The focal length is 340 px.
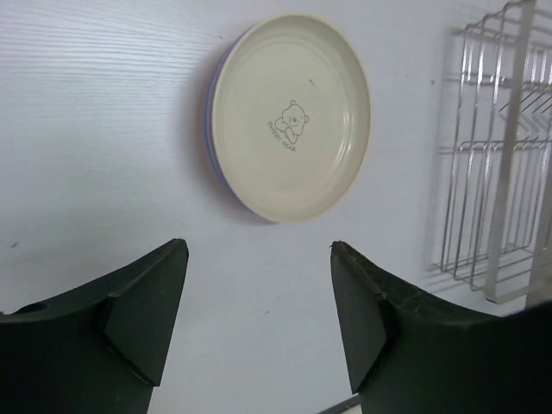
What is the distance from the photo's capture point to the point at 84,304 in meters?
0.077

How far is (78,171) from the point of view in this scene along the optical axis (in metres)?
0.291

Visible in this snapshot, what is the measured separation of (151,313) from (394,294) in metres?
0.074

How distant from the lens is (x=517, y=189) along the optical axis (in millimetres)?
649

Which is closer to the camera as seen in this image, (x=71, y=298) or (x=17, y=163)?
(x=71, y=298)

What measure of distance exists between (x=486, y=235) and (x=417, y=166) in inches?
9.87

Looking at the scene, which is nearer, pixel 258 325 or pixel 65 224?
pixel 65 224

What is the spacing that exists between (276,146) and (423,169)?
0.275 meters

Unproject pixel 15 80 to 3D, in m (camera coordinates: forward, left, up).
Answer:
(0.258, 0.195, 0.100)

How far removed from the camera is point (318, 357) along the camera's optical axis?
1.562ft

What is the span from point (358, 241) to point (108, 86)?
35.1 cm

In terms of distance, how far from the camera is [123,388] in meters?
0.089

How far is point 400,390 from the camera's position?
0.068 meters

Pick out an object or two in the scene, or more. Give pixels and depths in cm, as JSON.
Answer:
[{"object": "cream plate", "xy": [291, 117], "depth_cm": 34.7}]

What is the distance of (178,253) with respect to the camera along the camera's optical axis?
0.138 meters

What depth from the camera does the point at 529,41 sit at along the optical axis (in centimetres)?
56.8

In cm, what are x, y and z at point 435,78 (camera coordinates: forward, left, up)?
(48.0, -23.7, 18.9)

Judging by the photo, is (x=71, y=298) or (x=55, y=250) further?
(x=55, y=250)
